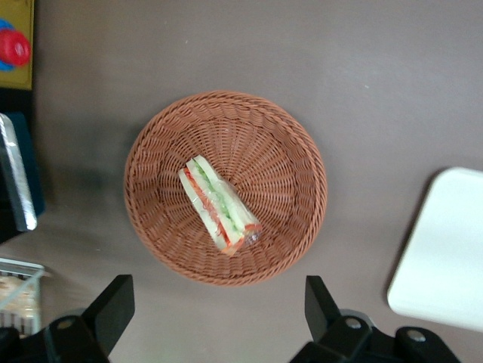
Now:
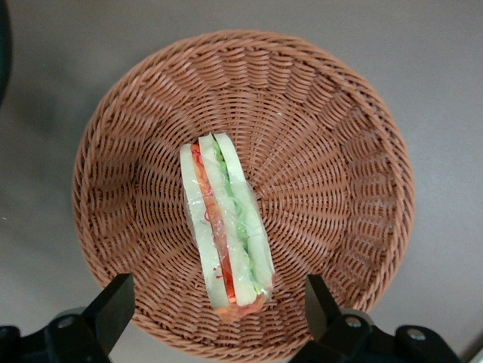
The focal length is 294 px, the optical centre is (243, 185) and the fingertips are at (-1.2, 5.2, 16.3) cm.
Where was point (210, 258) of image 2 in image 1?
[211, 227]
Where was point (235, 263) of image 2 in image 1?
[224, 225]
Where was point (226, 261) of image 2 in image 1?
[220, 225]
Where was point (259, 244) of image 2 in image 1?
[234, 211]
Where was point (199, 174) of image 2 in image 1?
[193, 185]
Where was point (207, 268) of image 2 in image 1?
[212, 232]
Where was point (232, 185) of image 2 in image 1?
[212, 185]
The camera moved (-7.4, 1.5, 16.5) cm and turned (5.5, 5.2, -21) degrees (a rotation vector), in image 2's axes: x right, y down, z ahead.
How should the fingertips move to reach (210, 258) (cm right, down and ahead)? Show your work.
In image 1: (211, 227)
Lens distortion: small
Without the rotation = (211, 227) rotated by (-5.5, -5.2, 21) degrees = (165, 237)
Parallax in x = 165 − 210 = -45 px
Pixels from centre = 165 − 243 = -78 px
Depth = (focal length × move right − pixels from centre × move ahead) / parallax = (294 × (-7.4) − (-78) × 16.5) / (-45) = (-2175.6 − (-1287)) / (-45) = -888.6 / (-45) = 19.7 cm
Right of the camera = (x − centre x) × depth / focal length = (210 − 243) × 19.7 / 294 = -2.2 cm
Down from the camera = (y − centre y) × depth / focal length = (258 − 185) × 19.7 / 294 = 4.9 cm
From the fingertips = (right, down, depth) − fingertips = (-2.2, 4.9, 19.7) − (-1.2, 5.2, 16.3) = (-1.0, -0.3, 3.4) cm
Between the fingers? no
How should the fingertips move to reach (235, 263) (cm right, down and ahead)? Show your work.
In image 1: (224, 225)
Lens distortion: small
Without the rotation = (224, 225) rotated by (-5.5, -5.2, 21) degrees = (178, 240)
Parallax in x = 178 − 235 = -57 px
Pixels from centre = 178 − 243 = -65 px
Depth = (focal length × move right − pixels from centre × move ahead) / parallax = (294 × (-7.4) − (-65) × 16.5) / (-57) = (-2175.6 − (-1072.5)) / (-57) = -1103.1 / (-57) = 19.4 cm
Right of the camera = (x − centre x) × depth / focal length = (235 − 243) × 19.4 / 294 = -0.5 cm
Down from the camera = (y − centre y) × depth / focal length = (263 − 185) × 19.4 / 294 = 5.1 cm
From the fingertips = (right, down, depth) − fingertips = (-0.5, 5.1, 19.4) − (-1.2, 5.2, 16.3) = (0.7, -0.1, 3.1) cm
Between the fingers? no
